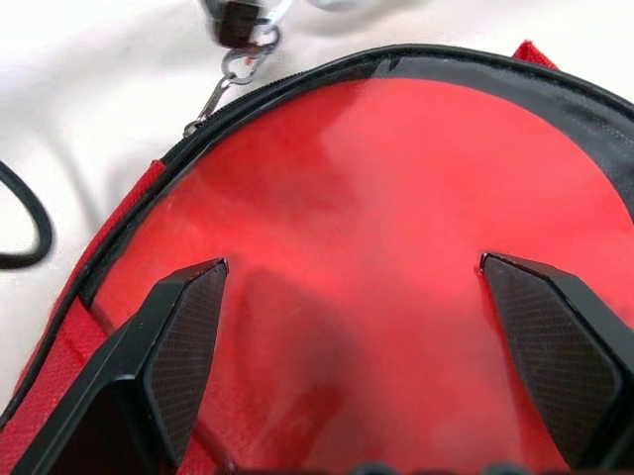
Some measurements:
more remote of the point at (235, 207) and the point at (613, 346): the point at (235, 207)
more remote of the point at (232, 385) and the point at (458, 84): the point at (458, 84)
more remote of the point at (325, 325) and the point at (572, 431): the point at (325, 325)
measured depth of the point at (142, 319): 7 cm
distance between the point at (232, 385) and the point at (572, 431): 7 cm
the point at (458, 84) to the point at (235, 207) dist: 9 cm
